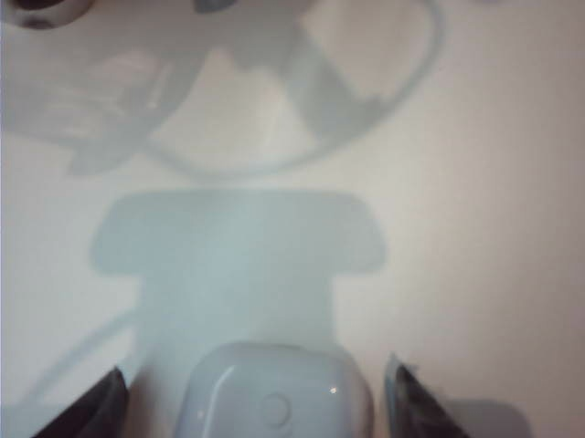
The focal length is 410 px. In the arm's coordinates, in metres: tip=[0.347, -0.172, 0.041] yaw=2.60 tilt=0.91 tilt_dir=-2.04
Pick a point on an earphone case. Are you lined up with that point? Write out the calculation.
Earphone case: pixel (279, 394)
Where the gripper would land, going straight down: (259, 386)
Offset right in the picture ≈ 0.005 m
Offset up in the picture ≈ -0.001 m
Picture right, in the arm's axes = (cos(yaw), sin(yaw)) = (cos(2.60), sin(2.60)) = (-0.857, 0.516)
Picture up, in the arm's axes = (-sin(yaw), cos(yaw)) = (-0.516, -0.857)
Move = offset right × picture right + offset up × picture up = 0.005 × (-0.857, 0.516) + (-0.001) × (-0.516, -0.857) = (-0.004, 0.003) m
Goal = tip + move = (0.347, -0.172) + (-0.004, 0.003) = (0.343, -0.169) m
Length of the move = √((-0.004)² + 0.003²) = 0.005 m
Lined up (within 0.02 m)? 0.005 < 0.02, so yes
